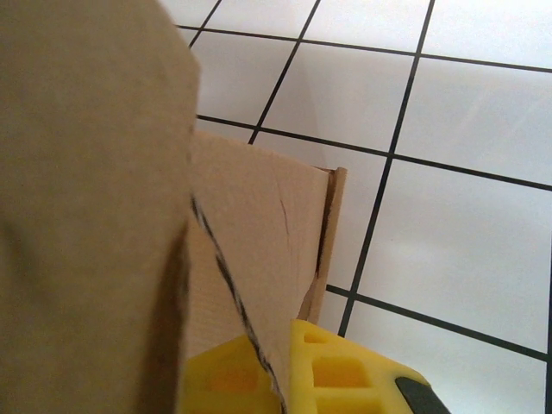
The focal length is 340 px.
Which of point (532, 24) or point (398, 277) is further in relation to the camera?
point (532, 24)

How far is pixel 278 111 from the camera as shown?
0.869ft

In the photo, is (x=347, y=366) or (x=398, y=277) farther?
(x=398, y=277)

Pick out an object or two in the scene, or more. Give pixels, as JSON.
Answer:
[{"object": "cardboard panel", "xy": [259, 233]}]

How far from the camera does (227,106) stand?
275mm

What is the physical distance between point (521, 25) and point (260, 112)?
0.709 feet

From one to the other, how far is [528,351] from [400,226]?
0.291 feet

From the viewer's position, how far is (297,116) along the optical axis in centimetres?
26.0

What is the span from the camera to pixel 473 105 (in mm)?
240

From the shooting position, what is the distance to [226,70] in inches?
11.58

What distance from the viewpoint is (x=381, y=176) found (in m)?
0.227

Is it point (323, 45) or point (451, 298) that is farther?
point (323, 45)

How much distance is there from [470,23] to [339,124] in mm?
145

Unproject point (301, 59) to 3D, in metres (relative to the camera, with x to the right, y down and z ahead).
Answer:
(0.022, -0.127, 0.286)

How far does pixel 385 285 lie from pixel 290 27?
24.2 cm

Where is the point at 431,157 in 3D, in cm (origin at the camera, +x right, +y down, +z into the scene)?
(10.4, -3.6, 22.7)

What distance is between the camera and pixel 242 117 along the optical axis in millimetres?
268

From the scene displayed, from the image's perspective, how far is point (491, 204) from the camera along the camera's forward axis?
8.14 inches
